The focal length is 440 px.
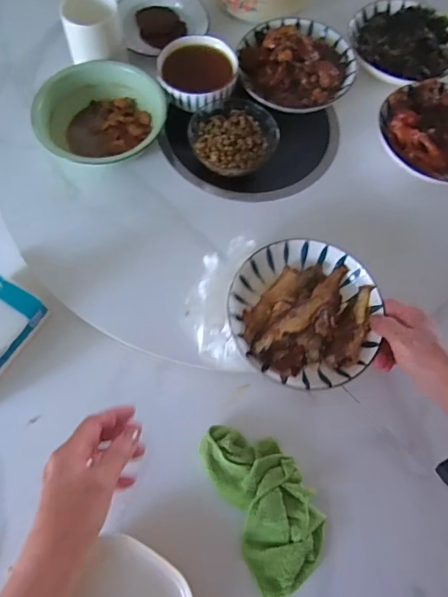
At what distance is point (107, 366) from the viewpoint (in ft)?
1.785

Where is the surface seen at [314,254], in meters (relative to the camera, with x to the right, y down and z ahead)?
(0.113, -0.055, 0.544)

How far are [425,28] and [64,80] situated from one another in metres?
0.570

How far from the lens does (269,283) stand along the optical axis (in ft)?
1.800

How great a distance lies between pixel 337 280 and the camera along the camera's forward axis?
534 mm

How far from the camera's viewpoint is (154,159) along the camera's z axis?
2.047 feet

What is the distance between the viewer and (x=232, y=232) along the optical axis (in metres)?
0.602

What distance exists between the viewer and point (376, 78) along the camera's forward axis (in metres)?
0.663

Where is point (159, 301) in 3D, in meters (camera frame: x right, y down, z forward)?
(-0.084, 0.003, 0.569)

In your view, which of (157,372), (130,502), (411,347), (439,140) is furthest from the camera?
(439,140)

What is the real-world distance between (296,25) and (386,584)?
78.7 centimetres

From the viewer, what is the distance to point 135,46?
68.2 centimetres

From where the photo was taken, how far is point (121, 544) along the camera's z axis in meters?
0.469

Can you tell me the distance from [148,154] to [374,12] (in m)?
0.468

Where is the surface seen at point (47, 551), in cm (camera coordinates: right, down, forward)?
(-12.6, 18.2, 31.4)

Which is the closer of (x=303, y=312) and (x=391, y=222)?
(x=303, y=312)

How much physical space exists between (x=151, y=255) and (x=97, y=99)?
0.266 meters

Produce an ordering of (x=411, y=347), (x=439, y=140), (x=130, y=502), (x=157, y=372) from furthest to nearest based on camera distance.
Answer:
(x=439, y=140) → (x=157, y=372) → (x=130, y=502) → (x=411, y=347)

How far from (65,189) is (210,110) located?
0.756 feet

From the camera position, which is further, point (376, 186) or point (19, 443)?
point (376, 186)

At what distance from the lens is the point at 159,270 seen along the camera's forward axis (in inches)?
22.62

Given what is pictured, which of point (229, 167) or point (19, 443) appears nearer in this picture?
point (19, 443)

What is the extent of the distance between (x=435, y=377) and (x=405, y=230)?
254mm
